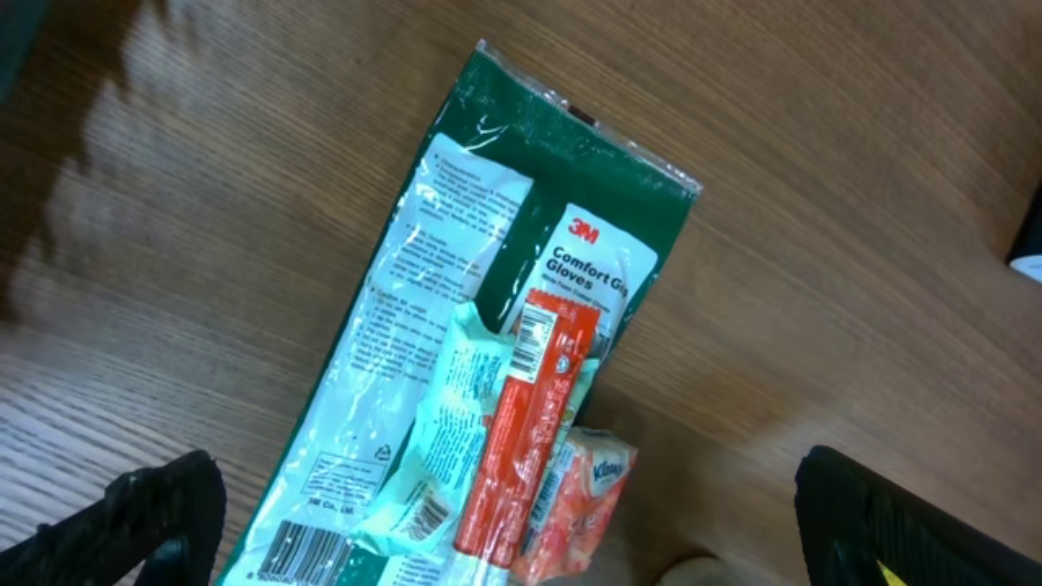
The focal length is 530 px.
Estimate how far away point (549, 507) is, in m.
0.248
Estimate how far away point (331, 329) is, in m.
0.255
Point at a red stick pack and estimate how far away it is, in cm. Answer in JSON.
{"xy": [559, 319], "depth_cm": 23.0}
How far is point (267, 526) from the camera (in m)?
0.239
